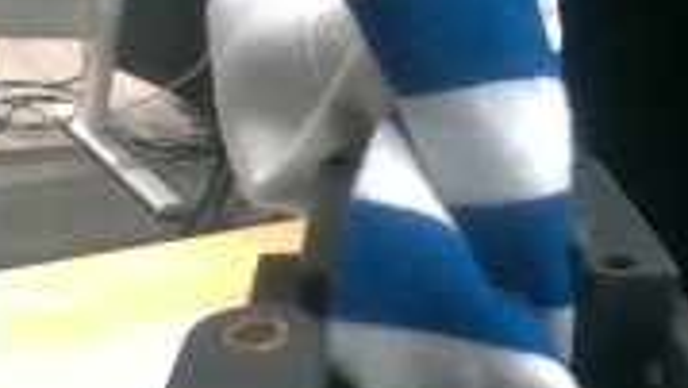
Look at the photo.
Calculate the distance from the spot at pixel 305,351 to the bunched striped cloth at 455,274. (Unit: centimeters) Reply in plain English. The estimated distance from the bunched striped cloth at 455,274 to the spot at pixel 305,351 is 1.6 cm.
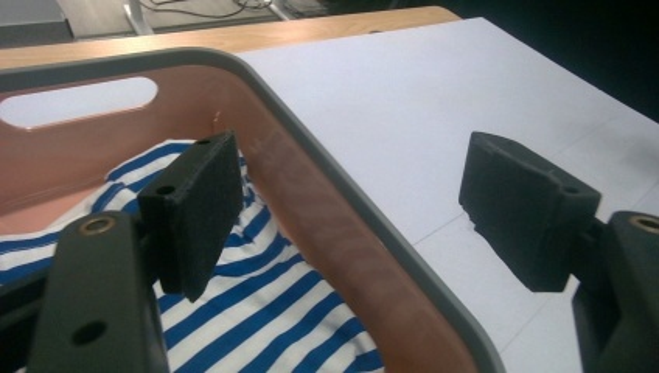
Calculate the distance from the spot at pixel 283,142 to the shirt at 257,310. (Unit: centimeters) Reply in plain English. The estimated distance from the shirt at 257,310 to the spot at pixel 283,142 is 10.2 cm.
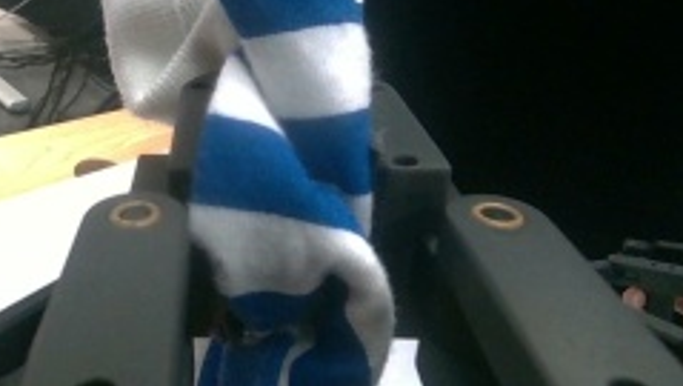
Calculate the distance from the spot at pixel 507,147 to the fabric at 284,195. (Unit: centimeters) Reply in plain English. The estimated distance from the fabric at 284,195 to the spot at pixel 507,147 is 119.3 cm.
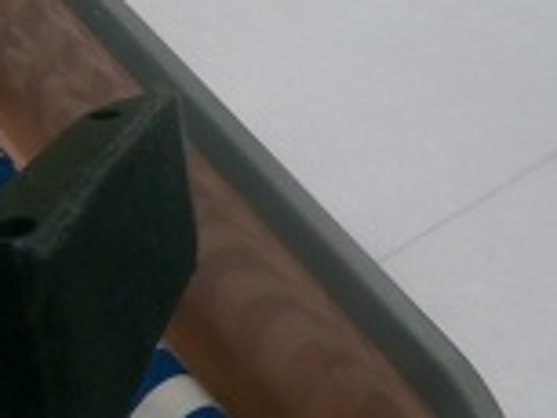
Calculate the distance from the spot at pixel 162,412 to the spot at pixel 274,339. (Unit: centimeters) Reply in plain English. The estimated distance from the spot at pixel 274,339 to the spot at pixel 162,412 is 2.9 cm.
